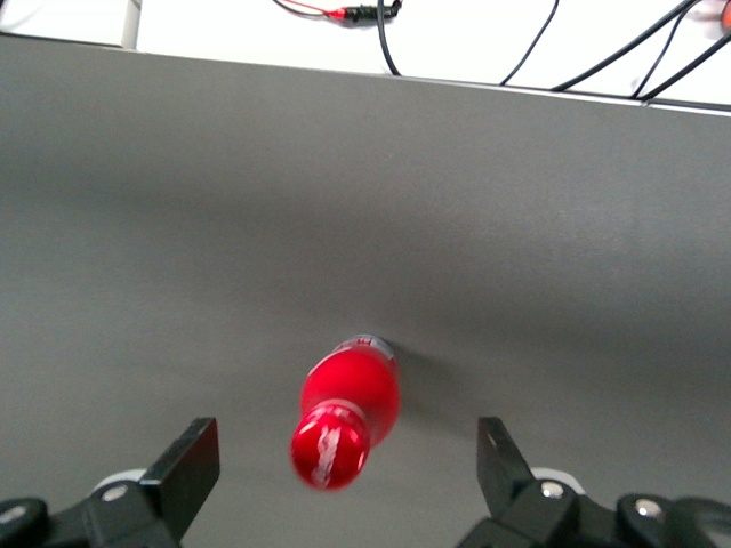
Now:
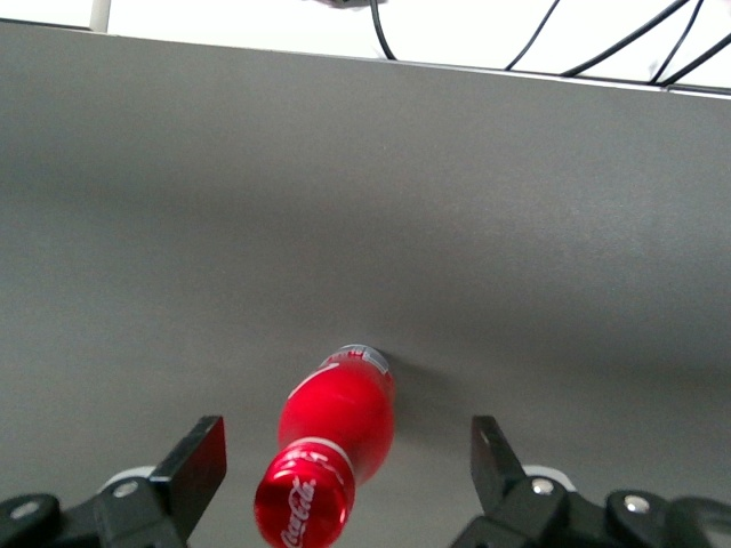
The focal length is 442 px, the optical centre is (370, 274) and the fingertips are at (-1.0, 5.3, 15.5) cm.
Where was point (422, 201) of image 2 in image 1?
[424, 204]
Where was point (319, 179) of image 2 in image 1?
[329, 184]
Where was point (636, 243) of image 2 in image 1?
[619, 243]
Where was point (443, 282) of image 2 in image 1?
[443, 278]
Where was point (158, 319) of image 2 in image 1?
[171, 313]
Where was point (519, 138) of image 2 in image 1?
[512, 147]
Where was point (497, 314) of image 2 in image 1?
[493, 307]
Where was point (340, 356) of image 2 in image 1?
[350, 343]
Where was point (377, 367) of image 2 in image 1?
[384, 353]
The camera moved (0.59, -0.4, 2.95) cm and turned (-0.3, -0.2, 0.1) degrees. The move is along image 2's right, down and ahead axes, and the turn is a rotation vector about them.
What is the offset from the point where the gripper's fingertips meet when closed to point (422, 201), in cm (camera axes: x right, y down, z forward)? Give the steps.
In image 1: (424, 204)
Lens distortion: small
Without the rotation = (424, 204) rotated by (0.3, 0.2, -0.1) degrees = (425, 201)
Shift in x = 425 - 422 = 3 px, too small to triangulate
Estimated depth: about 31.0 cm
Right of the camera = (x - centre x) * depth / focal length = (422 - 370) * 31.0 / 442 = 3.6 cm
Down from the camera = (y - centre y) * depth / focal length = (201 - 274) * 31.0 / 442 = -5.1 cm
From the fingertips = (right, down, depth) - fingertips = (3.6, -5.1, 31.0) - (-1.0, 5.3, 15.5) = (4.6, -10.4, 15.5) cm
Between the fingers? no
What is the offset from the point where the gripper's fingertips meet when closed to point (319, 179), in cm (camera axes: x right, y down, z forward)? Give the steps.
In image 1: (329, 184)
Lens distortion: small, but there's too little parallax to triangulate reliably
Estimated depth: about 31.3 cm
Right of the camera = (x - centre x) * depth / focal length = (319 - 370) * 31.3 / 442 = -3.6 cm
Down from the camera = (y - centre y) * depth / focal length = (179 - 274) * 31.3 / 442 = -6.7 cm
From the fingertips = (right, down, depth) - fingertips = (-3.6, -6.7, 31.3) - (-1.0, 5.3, 15.5) = (-2.6, -12.0, 15.8) cm
Between the fingers? no
